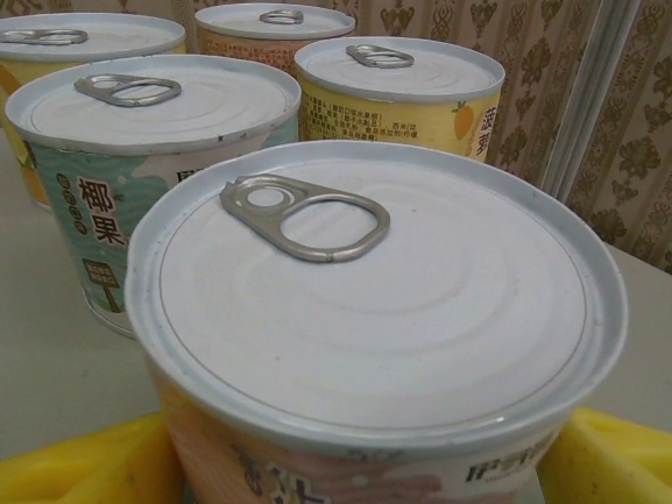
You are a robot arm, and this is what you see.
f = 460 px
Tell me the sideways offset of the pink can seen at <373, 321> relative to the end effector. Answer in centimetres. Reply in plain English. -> With respect to the gripper tips, the lateral displacement of the pink can seen at <373, 321> is 0.1 centimeters right.
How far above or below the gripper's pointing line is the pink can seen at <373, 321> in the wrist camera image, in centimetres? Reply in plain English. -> The gripper's vertical error to the pink can seen at <373, 321>, expressed in its own frame, is 3.8 centimeters up.
